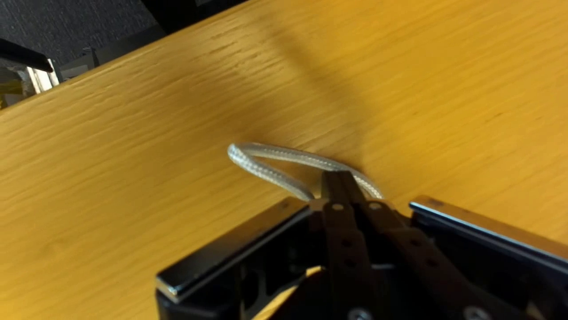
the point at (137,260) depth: 172 mm
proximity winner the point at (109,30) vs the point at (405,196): The point at (405,196)
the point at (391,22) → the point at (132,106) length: 145 mm
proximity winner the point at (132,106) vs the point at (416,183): The point at (132,106)
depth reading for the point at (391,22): 180 mm
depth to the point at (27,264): 164 mm
